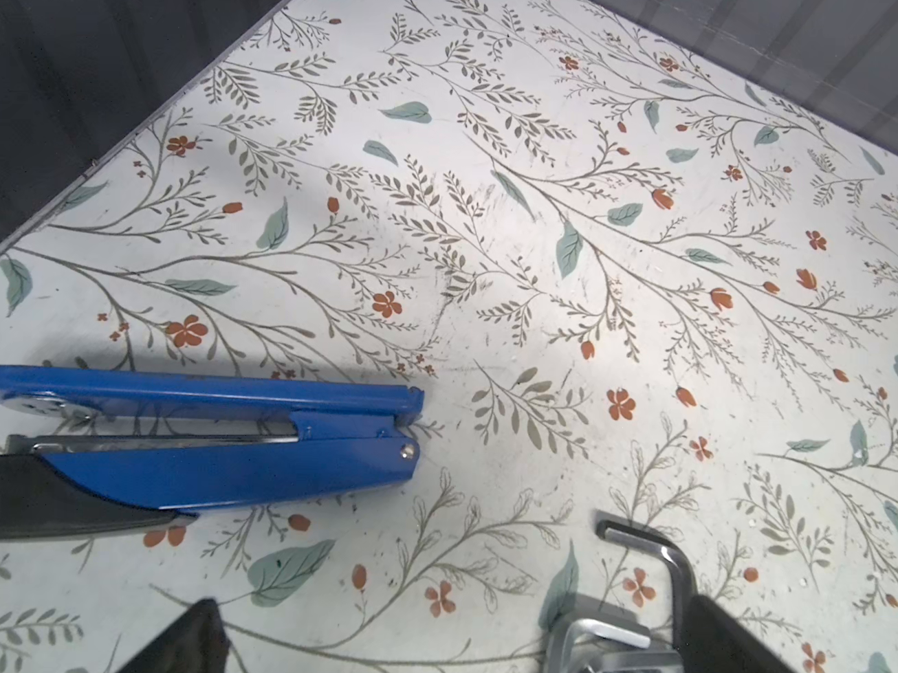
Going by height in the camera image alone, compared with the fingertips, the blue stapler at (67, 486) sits higher.
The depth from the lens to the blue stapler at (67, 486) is 15 centimetres.
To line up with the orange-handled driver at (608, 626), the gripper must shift right.
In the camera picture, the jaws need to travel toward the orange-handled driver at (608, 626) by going down.
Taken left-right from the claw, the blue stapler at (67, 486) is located 12 centimetres left.
